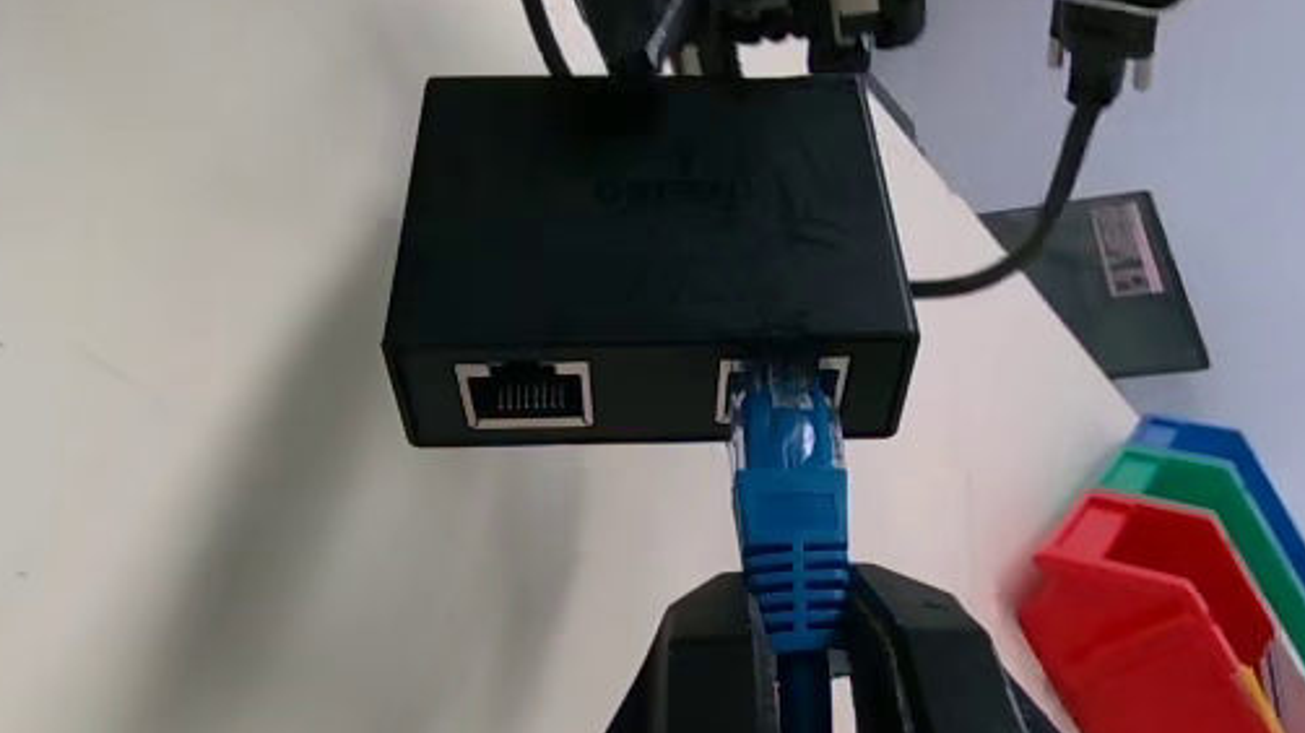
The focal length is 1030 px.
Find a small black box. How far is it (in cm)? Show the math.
Position in the image: (614, 243)
Edge pixels: (399, 262), (900, 262)
Apparent size = 900 - 399 = 501 px
Actual size ≈ 6.6 cm
Distance from the camera = focal length · actual size / apparent size = 1030 · 6.6 / 501 = 13.6 cm
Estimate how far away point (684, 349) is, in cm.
13.6
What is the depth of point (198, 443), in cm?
21.3
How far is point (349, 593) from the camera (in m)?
0.226
